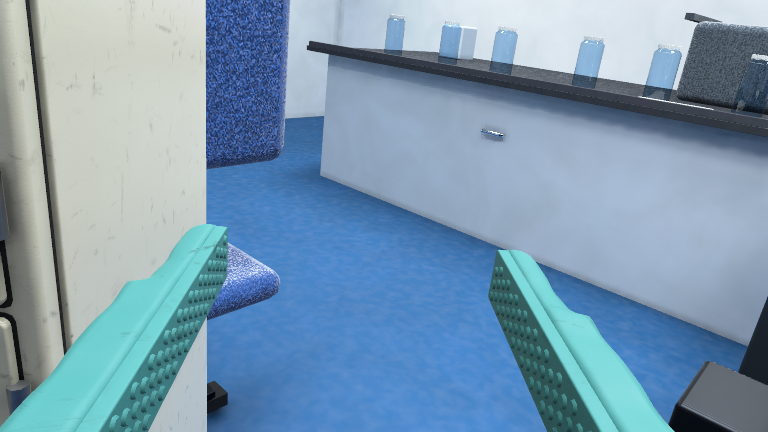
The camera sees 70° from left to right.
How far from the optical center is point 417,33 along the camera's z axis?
16.354ft

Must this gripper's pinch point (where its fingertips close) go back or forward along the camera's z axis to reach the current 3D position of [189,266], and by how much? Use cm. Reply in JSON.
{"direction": "back", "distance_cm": 3.3}

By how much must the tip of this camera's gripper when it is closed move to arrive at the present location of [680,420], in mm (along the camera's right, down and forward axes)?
(103, 52, 9)

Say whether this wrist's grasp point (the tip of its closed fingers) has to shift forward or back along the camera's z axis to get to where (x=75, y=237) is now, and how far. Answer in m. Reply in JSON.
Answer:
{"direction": "forward", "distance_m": 0.072}

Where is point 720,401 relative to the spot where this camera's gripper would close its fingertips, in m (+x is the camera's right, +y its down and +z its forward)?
(0.118, 0.047, 0.012)

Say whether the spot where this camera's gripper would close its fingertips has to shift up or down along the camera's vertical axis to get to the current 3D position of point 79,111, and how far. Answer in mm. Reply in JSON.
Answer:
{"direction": "up", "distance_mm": 59}

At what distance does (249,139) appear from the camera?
0.994 m

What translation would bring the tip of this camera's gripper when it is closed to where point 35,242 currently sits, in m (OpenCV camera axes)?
(-0.131, -0.004, 0.048)

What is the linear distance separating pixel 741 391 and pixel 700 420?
27 millimetres

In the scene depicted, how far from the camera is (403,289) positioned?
2.312m

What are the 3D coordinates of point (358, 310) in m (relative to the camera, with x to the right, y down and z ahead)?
(-0.099, 0.366, 2.108)

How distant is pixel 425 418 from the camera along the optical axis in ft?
5.168

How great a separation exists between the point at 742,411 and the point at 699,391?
0.042 ft

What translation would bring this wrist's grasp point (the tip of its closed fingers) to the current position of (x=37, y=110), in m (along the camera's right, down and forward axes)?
(-0.125, -0.055, 0.040)

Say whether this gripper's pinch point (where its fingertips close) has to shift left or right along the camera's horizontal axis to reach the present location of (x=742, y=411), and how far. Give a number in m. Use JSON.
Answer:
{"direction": "right", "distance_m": 0.122}

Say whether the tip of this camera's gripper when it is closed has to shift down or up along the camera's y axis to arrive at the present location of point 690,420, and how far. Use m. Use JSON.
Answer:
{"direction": "down", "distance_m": 0.051}

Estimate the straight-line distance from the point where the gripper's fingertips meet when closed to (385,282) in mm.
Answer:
2204

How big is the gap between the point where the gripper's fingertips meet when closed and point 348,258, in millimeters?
2388

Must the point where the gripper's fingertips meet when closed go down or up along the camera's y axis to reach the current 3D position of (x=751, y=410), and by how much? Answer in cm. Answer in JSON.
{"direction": "down", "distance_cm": 4.9}

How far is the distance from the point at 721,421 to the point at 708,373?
0.092 feet
